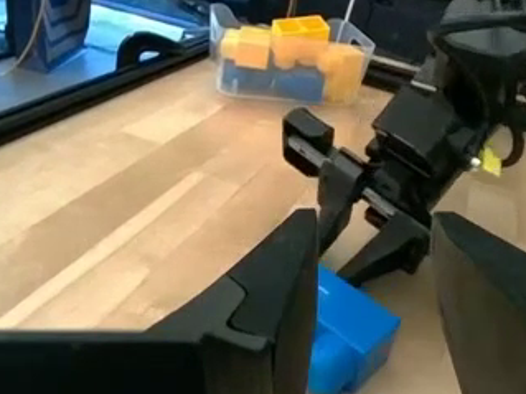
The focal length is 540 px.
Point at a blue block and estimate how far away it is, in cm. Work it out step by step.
Location: (299, 81)
Edge pixels: (276, 80), (324, 86)
Apparent size = sqrt((324 - 276)**2 + (86 - 80)**2) = 48 px
True size ~ 6.1 cm
Depth = focal length * true size / apparent size = 540 * 6.1 / 48 = 68.6 cm
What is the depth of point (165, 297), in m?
0.328
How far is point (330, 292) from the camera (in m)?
0.313
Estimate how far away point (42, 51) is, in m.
2.738
